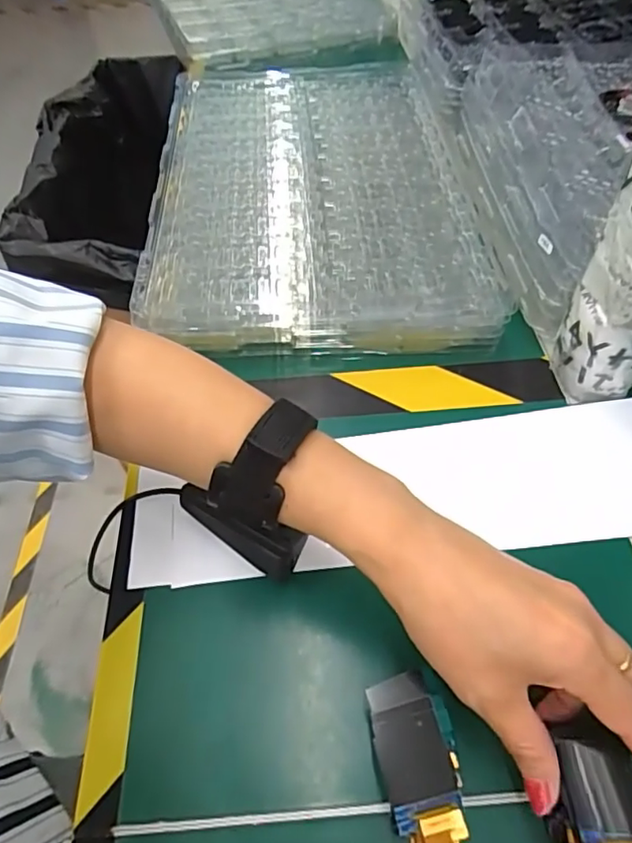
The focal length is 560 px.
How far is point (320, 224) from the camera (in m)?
0.482
